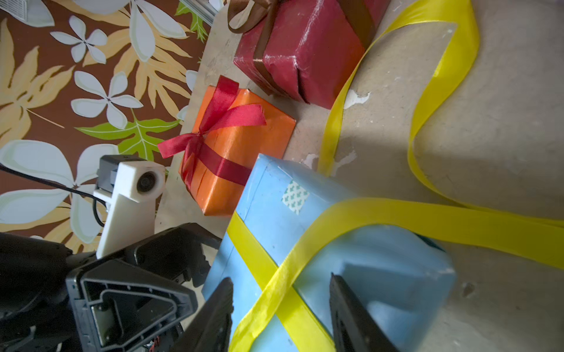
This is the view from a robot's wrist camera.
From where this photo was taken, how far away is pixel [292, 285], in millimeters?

114

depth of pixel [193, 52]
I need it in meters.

0.666

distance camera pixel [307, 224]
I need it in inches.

4.5

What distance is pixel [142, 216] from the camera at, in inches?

7.7

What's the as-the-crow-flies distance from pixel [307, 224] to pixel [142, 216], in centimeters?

17.1

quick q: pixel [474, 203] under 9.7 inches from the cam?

yes

